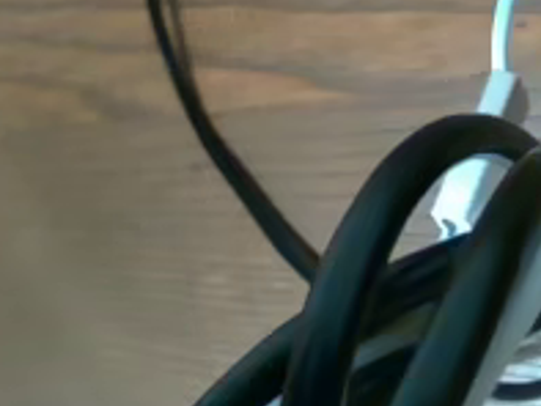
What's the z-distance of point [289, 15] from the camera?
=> roughly 23.9 centimeters
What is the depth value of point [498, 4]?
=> roughly 20.2 centimeters
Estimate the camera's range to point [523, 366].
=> roughly 22.0 centimeters
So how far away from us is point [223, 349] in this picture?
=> roughly 28.7 centimeters
